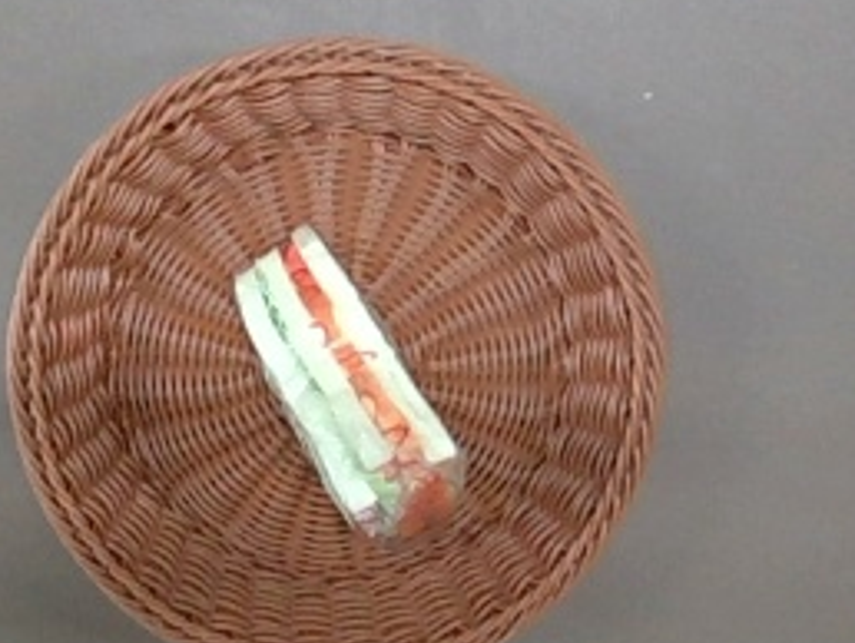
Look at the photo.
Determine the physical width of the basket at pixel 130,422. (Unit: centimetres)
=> 29.0 cm
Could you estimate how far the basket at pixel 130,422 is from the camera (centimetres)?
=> 61.9 cm
